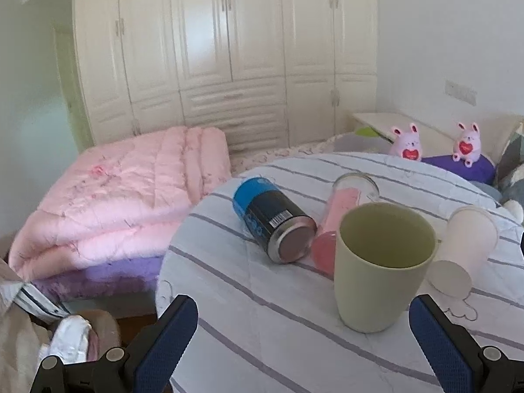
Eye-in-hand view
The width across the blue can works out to two inches.
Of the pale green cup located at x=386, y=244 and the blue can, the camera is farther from the blue can.
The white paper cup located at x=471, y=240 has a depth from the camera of ten inches.
